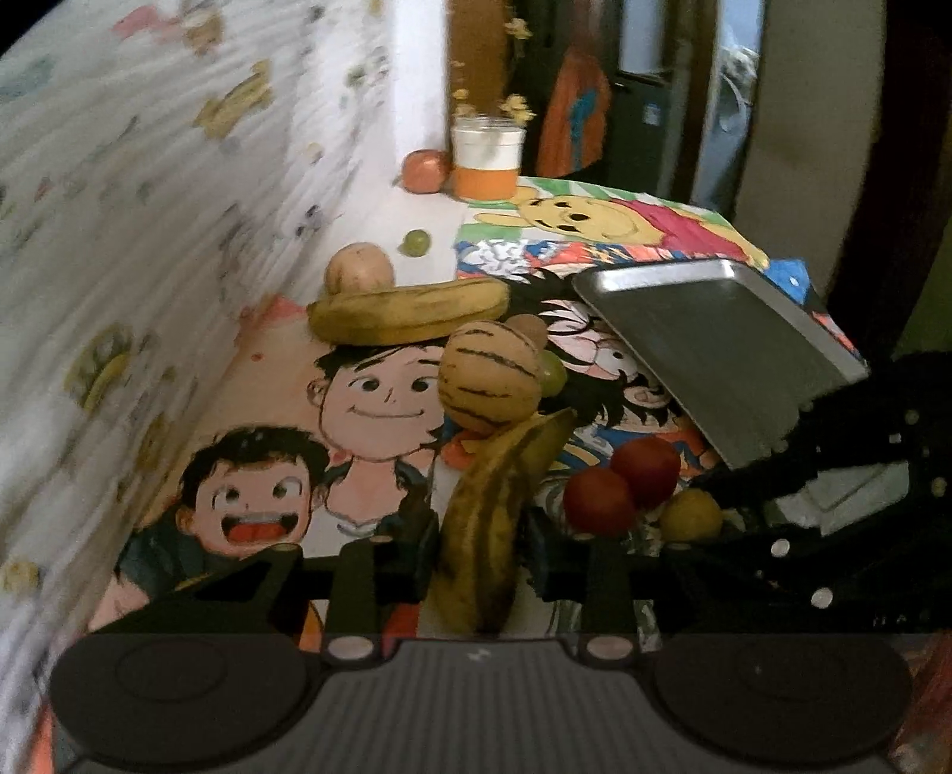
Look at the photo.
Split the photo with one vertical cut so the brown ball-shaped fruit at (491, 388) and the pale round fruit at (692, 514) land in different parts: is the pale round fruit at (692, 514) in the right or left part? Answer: Right.
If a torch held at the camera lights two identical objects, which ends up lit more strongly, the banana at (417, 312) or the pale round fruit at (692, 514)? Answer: The pale round fruit.
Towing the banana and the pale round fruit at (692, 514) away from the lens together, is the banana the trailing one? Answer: No.
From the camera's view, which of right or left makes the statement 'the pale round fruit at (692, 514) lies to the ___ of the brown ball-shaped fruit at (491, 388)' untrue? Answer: Left.
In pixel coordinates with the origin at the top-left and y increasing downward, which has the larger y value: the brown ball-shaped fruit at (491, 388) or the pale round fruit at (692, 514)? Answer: The pale round fruit.
